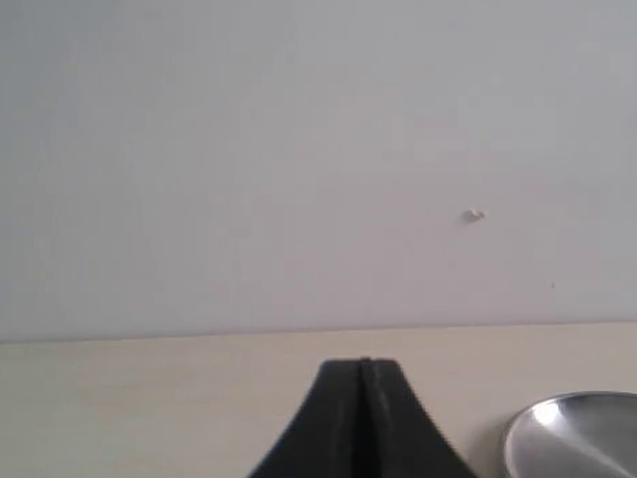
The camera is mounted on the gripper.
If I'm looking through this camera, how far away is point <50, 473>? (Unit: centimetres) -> 50.6 cm
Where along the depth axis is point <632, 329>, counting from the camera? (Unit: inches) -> 27.2 in
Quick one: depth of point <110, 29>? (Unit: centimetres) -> 60.9 cm
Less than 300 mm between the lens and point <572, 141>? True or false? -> false
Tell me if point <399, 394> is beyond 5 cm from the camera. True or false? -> true
